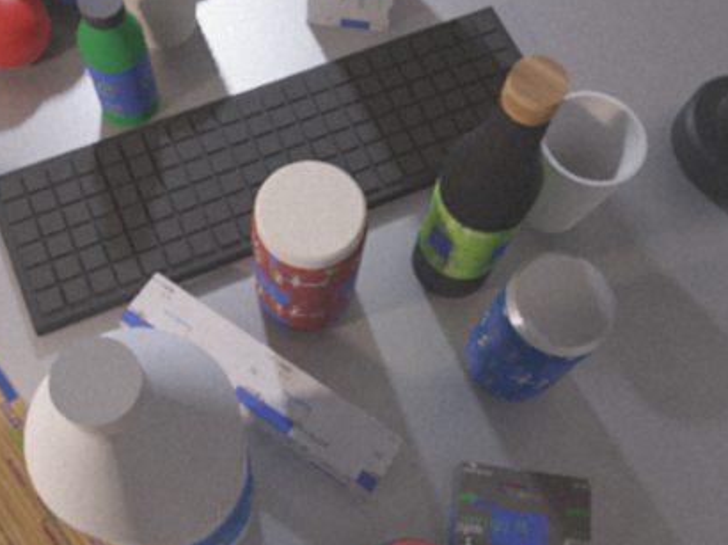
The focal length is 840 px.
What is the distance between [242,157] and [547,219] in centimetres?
23.4

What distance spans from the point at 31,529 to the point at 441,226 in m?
0.910

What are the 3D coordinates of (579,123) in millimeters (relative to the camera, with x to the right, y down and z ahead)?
(155, -107, 613)

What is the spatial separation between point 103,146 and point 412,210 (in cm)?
24.0

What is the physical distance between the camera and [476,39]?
27.37 inches

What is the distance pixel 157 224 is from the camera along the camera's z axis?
0.607 metres

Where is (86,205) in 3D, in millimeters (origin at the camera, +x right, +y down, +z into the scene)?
(-205, -50, 610)

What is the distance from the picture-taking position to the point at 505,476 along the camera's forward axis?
1.799 feet

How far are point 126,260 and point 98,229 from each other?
34mm

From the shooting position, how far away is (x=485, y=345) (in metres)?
0.552

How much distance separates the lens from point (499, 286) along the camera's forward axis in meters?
0.632

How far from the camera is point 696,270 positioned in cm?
65.3

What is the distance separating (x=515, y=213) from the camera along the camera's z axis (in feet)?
1.638

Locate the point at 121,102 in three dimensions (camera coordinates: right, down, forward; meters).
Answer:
(-0.182, -0.128, 0.622)

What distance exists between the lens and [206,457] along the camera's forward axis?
0.320m

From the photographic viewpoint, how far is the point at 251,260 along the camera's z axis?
0.621 m

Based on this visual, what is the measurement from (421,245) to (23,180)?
0.297m
